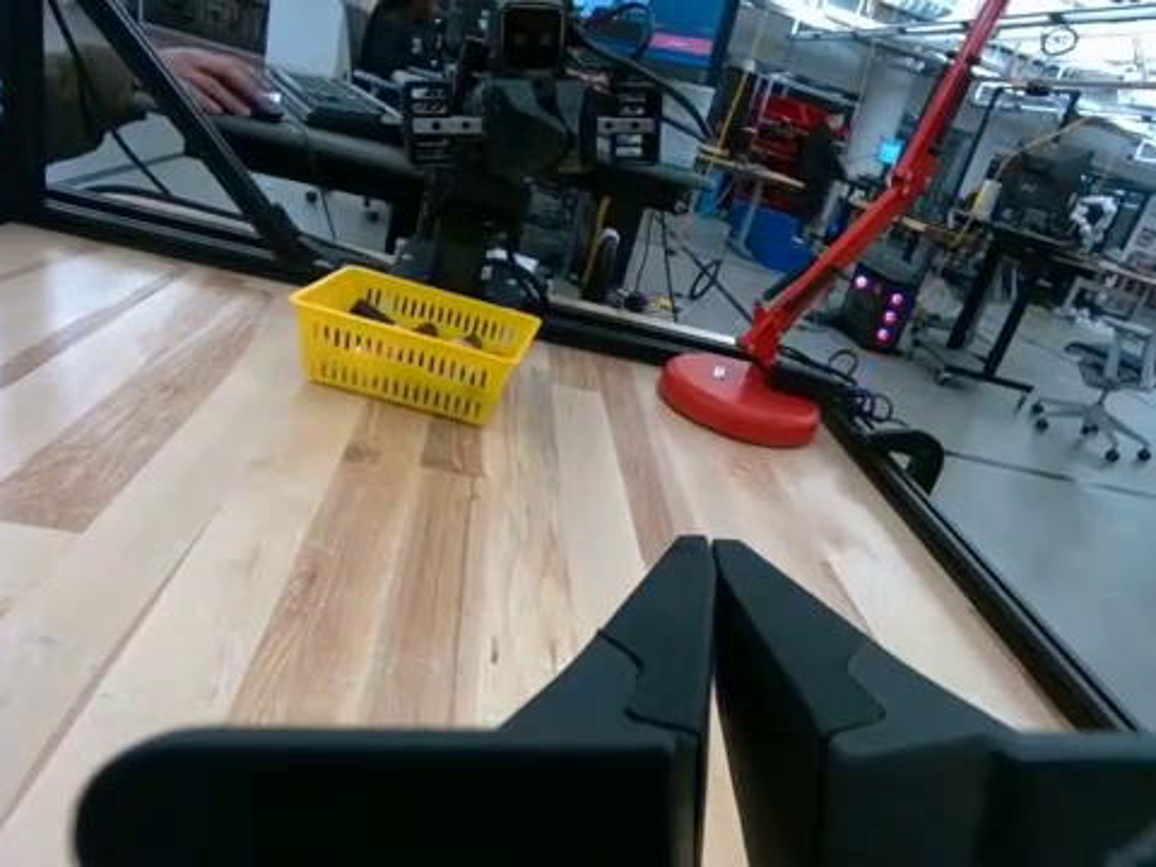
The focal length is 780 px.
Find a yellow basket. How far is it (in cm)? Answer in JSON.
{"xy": [376, 360], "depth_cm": 52.0}
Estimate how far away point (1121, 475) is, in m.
3.912
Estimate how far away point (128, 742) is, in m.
0.253
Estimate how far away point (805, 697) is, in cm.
6.3
